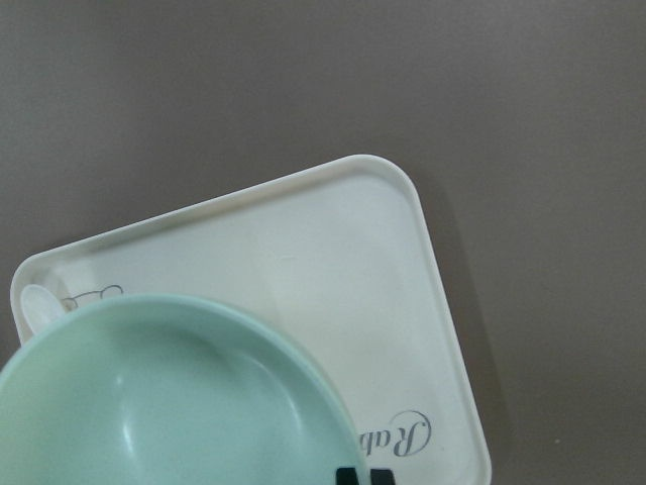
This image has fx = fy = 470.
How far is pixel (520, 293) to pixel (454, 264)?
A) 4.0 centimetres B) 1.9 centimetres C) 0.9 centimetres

A

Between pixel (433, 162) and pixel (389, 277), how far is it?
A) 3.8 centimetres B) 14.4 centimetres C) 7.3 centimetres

C

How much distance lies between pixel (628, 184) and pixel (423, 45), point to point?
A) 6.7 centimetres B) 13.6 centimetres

B

